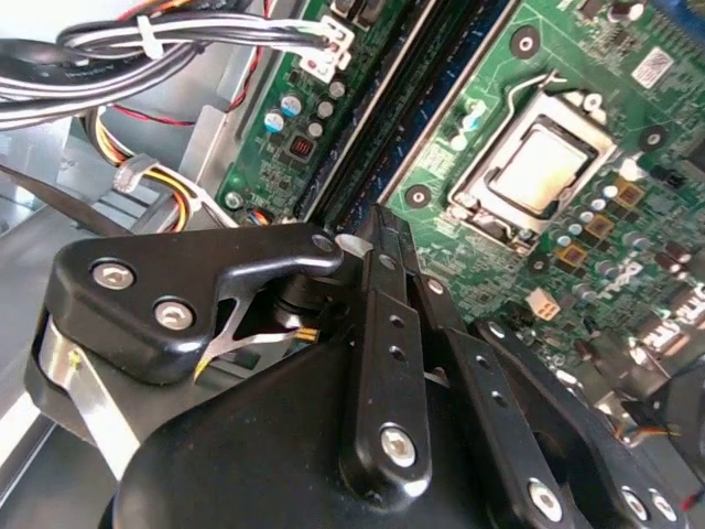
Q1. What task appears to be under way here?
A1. Working on a computer's internal parts, possibly its memory modules

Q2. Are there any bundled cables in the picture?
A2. Yes, at the upper left

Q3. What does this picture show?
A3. A black robotic hand or gripper reaches into an open computer case, over a green motherboard with an exposed processor and some bundled cables.

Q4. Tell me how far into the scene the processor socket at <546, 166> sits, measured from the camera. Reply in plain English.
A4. Depth: 0.192 metres.

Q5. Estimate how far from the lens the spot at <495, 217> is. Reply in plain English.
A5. I'd say 0.207 metres.

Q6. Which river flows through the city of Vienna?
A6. The Danube

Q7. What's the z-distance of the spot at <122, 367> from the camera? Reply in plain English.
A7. Depth: 0.071 metres.

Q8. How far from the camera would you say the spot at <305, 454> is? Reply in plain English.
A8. Its depth is about 0.065 metres.

